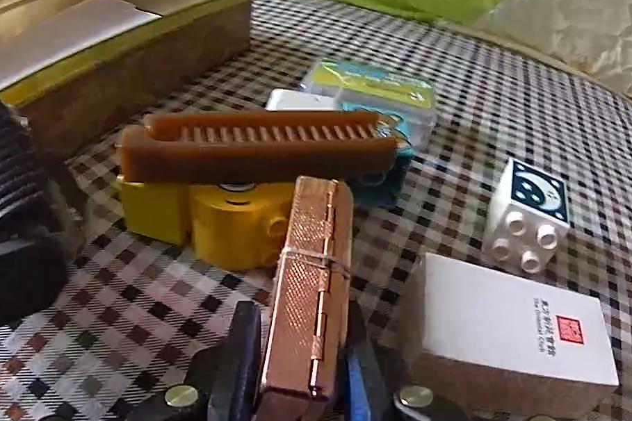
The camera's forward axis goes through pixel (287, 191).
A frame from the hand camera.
### How is the brown comb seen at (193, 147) positioned relative to the camera? Give its x, y, z in cm, where the axes are x right, y down, z forward.
(-3.3, -1.9, 14.0)

